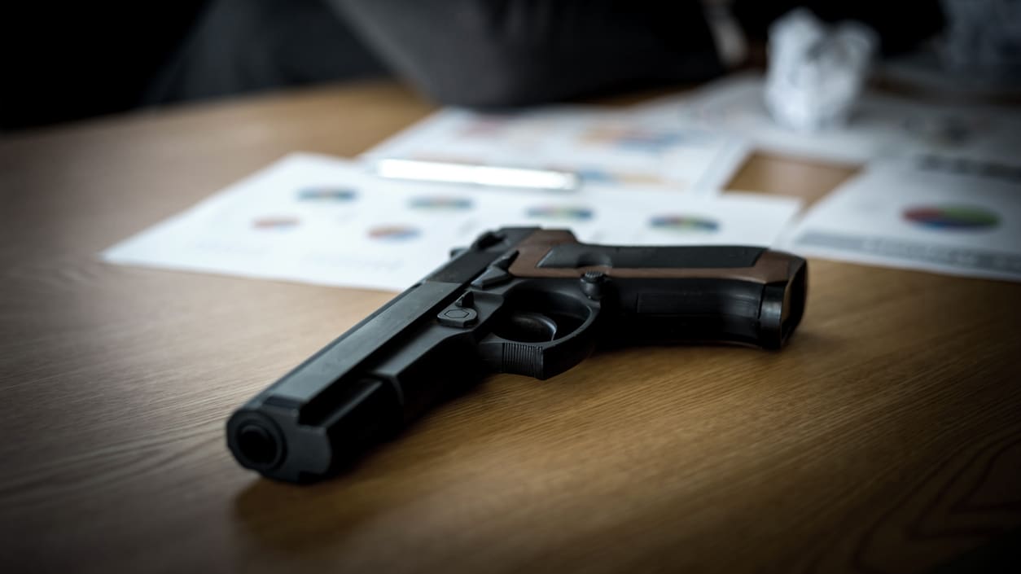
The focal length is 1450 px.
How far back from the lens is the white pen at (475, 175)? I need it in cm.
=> I'd estimate 71.8 centimetres.
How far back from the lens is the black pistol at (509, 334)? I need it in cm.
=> I'd estimate 51.9 centimetres.
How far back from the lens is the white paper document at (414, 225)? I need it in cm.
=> I'd estimate 66.0 centimetres.
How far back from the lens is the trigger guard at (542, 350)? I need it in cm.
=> I'd estimate 49.3 centimetres.
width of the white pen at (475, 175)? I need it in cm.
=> Approximately 0.9 centimetres.
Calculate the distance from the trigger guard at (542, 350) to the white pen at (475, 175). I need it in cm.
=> Close to 23.9 centimetres.
